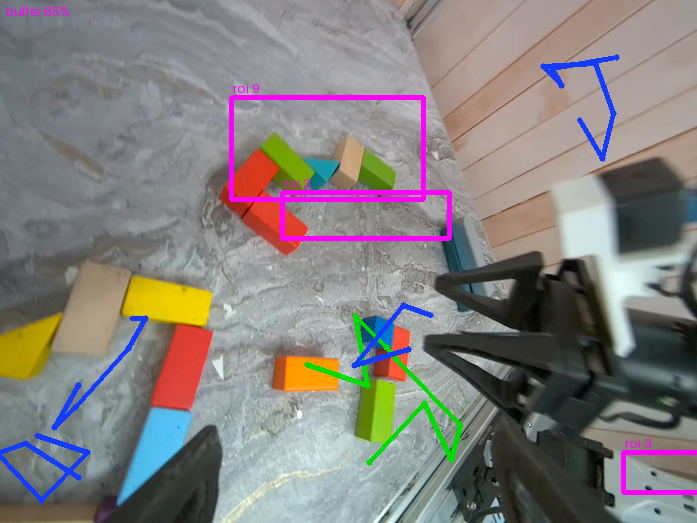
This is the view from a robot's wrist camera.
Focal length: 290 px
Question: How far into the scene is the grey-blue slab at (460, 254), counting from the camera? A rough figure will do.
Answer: 19 inches

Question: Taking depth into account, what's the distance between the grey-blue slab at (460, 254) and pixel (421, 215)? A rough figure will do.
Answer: 4 inches

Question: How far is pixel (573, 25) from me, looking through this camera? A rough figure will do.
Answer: 19 inches

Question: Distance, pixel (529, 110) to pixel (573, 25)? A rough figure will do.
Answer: 5 inches

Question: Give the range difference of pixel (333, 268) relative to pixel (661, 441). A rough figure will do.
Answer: -7 inches

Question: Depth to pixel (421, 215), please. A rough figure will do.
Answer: 20 inches

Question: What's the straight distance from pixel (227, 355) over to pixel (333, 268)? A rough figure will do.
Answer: 6 inches

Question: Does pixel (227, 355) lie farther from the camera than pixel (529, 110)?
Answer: no

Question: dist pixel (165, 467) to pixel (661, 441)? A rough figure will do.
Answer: 33 inches

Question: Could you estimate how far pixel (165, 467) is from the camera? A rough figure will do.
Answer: 3 inches

